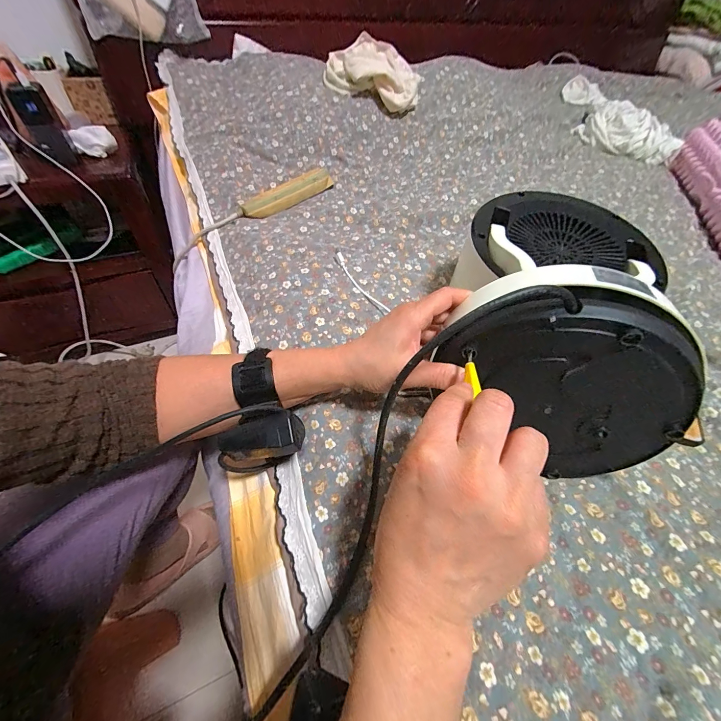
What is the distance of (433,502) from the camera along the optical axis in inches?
6.27

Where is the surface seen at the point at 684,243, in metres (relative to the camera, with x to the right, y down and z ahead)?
(0.582, -0.210, 0.592)

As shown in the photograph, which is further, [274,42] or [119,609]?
[274,42]

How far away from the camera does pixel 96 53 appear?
793mm

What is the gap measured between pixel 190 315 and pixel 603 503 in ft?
1.90

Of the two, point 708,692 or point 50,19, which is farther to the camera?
point 50,19

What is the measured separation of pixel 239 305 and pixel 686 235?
0.80m

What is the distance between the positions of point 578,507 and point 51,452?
1.364 ft

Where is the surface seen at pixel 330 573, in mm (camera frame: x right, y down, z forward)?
(-24, 169, 261)

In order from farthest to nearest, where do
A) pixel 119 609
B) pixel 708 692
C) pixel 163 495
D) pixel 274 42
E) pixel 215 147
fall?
pixel 274 42, pixel 215 147, pixel 119 609, pixel 163 495, pixel 708 692

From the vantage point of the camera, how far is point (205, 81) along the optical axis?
0.78 metres

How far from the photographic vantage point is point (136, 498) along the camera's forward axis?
1.134ft

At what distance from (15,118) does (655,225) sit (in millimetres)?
1262

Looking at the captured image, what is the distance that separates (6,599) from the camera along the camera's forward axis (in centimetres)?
29.7

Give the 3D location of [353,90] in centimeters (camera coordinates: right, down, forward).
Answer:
(-1.4, -56.6, 69.1)

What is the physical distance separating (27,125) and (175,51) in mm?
389

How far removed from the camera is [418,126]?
72.4 centimetres

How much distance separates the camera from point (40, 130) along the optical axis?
698 millimetres

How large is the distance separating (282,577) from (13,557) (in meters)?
0.25

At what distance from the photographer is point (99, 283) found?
0.86 metres

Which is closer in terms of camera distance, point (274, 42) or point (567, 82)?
point (274, 42)

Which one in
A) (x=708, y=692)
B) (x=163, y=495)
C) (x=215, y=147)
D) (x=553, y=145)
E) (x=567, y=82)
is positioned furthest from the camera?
(x=567, y=82)

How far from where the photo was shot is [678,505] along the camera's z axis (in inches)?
11.58
